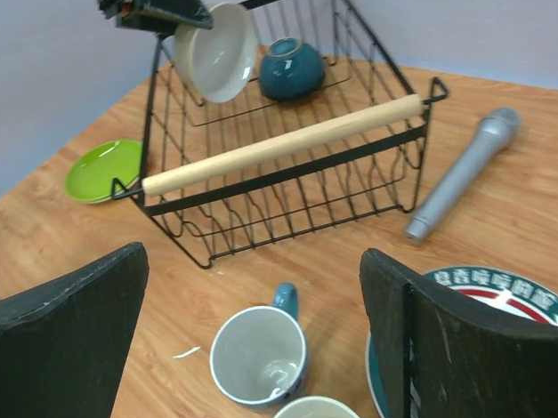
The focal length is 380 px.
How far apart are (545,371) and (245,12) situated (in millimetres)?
478

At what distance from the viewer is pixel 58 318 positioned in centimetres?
8.6

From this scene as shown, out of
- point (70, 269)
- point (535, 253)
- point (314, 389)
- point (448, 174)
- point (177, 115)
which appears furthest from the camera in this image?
point (177, 115)

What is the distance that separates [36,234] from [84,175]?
0.13 meters

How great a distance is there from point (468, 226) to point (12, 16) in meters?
0.85

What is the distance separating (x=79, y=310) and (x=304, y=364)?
242 mm

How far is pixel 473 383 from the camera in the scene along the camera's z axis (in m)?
0.07

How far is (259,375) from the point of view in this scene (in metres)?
0.38

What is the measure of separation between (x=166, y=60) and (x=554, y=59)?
780 mm

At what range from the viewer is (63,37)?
2.523ft

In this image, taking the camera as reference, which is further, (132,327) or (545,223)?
(545,223)

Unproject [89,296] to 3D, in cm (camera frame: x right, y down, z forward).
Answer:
(-5.1, 2.3, 10.0)

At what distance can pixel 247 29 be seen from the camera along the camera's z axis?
47.2cm

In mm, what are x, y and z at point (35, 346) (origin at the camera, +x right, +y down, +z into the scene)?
(-51, 29, 78)

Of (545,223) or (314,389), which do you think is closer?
(314,389)

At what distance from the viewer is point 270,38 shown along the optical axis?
0.82 metres

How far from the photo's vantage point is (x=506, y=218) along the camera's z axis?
0.46 meters

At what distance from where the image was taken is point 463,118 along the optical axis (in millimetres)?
572

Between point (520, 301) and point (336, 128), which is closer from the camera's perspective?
point (336, 128)

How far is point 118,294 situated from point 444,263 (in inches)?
15.72

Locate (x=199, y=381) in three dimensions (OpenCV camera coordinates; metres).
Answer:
(-0.087, 0.190, 0.416)

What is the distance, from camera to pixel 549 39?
0.54m

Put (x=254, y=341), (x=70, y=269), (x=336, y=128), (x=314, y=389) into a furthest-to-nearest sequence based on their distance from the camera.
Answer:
(x=70, y=269)
(x=314, y=389)
(x=254, y=341)
(x=336, y=128)
